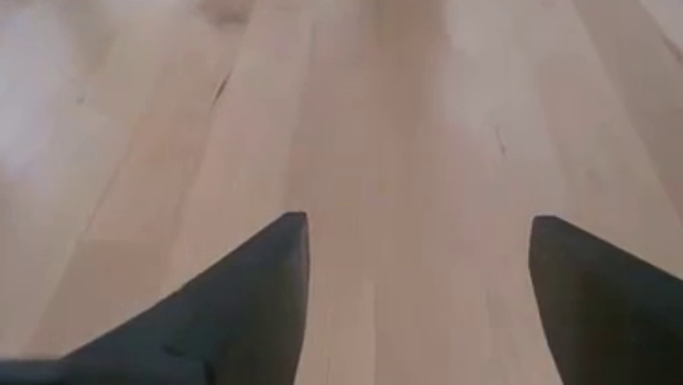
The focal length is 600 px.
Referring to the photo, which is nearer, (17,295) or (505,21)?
(17,295)

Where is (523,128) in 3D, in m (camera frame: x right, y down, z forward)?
(0.102, -0.036, 0.329)

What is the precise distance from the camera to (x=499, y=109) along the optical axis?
34.3 centimetres

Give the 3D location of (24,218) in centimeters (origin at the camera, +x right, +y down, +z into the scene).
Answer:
(-16.0, 1.3, 30.7)

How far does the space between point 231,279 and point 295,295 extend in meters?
0.016

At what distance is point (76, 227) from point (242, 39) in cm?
18.6

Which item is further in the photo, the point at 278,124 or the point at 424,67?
the point at 424,67

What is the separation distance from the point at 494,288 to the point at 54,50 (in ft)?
1.165

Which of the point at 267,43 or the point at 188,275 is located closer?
the point at 188,275

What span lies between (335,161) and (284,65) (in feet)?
0.345

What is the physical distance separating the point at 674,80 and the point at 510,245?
17.5cm

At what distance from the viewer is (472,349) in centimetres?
23.6

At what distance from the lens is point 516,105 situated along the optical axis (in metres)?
0.345

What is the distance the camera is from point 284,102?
36.3 cm

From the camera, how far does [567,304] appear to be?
0.091m

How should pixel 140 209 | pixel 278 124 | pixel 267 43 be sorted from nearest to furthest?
1. pixel 140 209
2. pixel 278 124
3. pixel 267 43

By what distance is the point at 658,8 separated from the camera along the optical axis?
0.414 metres

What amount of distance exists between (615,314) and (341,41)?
0.357 metres

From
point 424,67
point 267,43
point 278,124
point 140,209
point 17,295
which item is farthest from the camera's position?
point 267,43

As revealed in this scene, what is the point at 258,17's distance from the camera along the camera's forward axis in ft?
1.457

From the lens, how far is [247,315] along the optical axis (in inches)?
2.67

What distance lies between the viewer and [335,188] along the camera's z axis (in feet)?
1.006

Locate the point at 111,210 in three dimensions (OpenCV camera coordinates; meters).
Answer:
(-0.117, 0.009, 0.307)
